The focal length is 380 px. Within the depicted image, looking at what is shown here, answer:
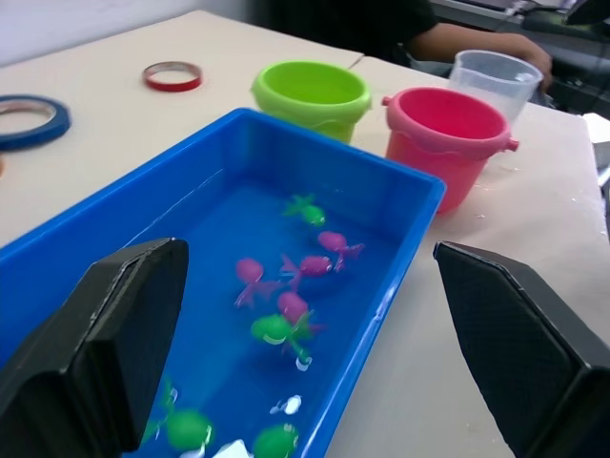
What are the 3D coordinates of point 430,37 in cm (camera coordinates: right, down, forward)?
(31.2, -45.3, 89.4)

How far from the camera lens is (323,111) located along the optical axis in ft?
1.13

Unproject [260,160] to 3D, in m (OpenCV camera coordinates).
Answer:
(-0.039, -0.064, 0.364)

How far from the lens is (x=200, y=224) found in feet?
1.07

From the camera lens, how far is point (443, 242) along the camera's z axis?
10.0 centimetres

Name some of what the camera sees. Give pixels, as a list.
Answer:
- clear cup (494, 82)

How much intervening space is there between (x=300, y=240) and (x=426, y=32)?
80.2 centimetres

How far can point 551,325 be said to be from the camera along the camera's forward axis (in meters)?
0.06

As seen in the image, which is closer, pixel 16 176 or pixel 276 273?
pixel 276 273

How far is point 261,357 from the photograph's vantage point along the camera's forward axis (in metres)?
0.24

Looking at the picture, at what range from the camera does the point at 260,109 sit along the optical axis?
37.7 cm

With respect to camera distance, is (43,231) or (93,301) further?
(43,231)

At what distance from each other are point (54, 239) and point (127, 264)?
18.6 centimetres

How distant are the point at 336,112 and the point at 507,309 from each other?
0.987ft

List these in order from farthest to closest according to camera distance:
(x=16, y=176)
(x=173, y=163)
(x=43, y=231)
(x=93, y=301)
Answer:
1. (x=16, y=176)
2. (x=173, y=163)
3. (x=43, y=231)
4. (x=93, y=301)

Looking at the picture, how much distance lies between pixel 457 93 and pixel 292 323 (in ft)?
1.03

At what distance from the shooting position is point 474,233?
383mm

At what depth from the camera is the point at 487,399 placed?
7.8cm
